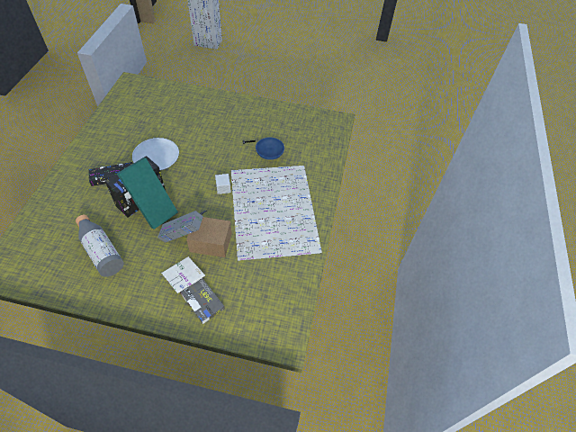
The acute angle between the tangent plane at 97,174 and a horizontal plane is 1°.
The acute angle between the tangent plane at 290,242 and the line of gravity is 90°.
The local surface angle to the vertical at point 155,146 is 88°.
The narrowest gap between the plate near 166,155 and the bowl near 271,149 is 8.7 inches.
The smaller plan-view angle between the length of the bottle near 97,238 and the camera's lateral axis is 52°.
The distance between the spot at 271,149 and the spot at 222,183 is 8.1 inches.
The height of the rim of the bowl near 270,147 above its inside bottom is 0.9 inches.
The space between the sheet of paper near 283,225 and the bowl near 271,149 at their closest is 0.9 inches.
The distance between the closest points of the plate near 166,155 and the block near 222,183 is 5.5 inches.
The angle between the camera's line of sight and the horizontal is 54°.
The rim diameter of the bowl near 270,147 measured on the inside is 3.1 inches.
